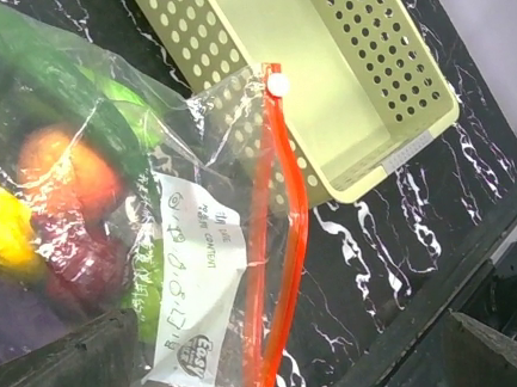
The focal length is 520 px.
The straight-line distance between the gripper tips and the bag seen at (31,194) is nineteen centimetres.
To be level with the red-orange tomato seen at (71,182), the gripper must still advance thirteen centimetres.
The side of the gripper that the red-orange tomato seen at (71,182) is on is the left.
